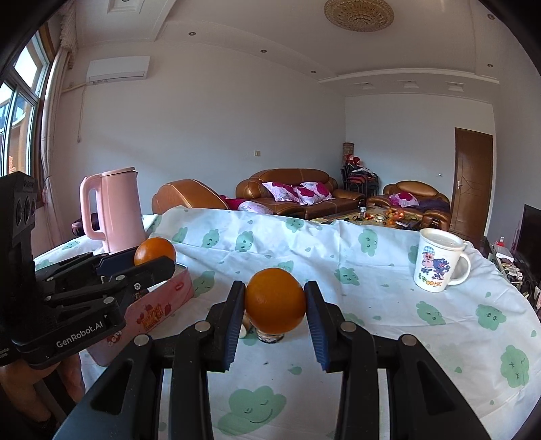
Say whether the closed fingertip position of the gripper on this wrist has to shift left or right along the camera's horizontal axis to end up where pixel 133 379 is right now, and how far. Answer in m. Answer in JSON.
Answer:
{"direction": "left", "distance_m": 0.046}

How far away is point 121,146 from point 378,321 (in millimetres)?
2662

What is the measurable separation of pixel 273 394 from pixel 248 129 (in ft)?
10.344

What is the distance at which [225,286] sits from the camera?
1.081ft

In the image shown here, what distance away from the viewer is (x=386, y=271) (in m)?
0.369

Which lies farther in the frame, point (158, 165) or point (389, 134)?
point (389, 134)

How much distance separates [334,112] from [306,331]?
4.840 metres

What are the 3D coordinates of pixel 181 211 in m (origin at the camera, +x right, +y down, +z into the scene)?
(-0.269, -0.065, 0.568)

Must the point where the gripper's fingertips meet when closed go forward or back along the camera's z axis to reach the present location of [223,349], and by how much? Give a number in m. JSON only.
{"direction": "back", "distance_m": 0.061}

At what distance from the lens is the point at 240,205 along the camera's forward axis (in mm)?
1659

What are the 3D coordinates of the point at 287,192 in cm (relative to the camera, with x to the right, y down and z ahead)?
(18.3, -53.2, 264.7)

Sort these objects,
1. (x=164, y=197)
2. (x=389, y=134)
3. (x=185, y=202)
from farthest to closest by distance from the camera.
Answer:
(x=389, y=134)
(x=164, y=197)
(x=185, y=202)

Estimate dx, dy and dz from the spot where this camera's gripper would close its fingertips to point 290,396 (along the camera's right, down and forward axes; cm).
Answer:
(1.5, 11.7, 2.1)

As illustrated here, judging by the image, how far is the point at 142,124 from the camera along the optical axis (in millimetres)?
1840

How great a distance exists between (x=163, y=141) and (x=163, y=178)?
0.453m

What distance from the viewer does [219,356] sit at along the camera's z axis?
65 millimetres

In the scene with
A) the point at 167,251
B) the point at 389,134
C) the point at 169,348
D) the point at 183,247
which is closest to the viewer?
the point at 169,348

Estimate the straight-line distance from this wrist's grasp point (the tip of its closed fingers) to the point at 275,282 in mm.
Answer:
21

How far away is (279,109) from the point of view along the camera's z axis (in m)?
3.035

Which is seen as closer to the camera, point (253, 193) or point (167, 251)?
point (167, 251)

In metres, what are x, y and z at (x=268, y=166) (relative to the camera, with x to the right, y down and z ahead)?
(-0.070, -1.065, 3.192)

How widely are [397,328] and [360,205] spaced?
3.544 metres

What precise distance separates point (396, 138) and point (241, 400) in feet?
15.552

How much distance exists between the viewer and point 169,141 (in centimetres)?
213.1

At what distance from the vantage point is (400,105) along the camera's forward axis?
124.24 inches

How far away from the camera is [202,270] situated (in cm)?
36.6

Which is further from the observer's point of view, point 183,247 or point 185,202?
point 185,202
